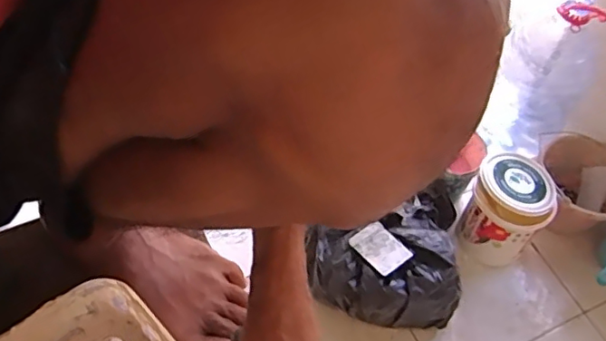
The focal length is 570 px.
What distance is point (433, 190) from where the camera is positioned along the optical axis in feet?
4.37

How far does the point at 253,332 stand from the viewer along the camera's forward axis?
1.206 ft

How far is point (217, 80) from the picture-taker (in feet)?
0.56

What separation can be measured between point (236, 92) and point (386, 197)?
54 millimetres

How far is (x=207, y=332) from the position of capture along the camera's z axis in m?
0.47

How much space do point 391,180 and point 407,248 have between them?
981 mm

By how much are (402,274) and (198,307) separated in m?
0.68

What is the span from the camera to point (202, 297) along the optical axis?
1.584 feet

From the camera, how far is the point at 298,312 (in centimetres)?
36.7

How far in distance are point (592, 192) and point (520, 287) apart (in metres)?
0.32

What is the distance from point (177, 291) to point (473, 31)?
1.256ft

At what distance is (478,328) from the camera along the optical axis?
1.24m

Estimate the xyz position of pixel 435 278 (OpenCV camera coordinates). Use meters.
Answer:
(0.260, 0.214, 1.083)

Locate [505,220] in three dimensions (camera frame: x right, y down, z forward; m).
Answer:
(0.447, 0.113, 1.217)

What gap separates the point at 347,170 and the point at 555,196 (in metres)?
1.23

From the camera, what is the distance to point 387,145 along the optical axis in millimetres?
150

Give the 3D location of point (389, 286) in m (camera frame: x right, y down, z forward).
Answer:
(0.170, 0.226, 1.072)

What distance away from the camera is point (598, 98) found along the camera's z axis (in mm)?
1421
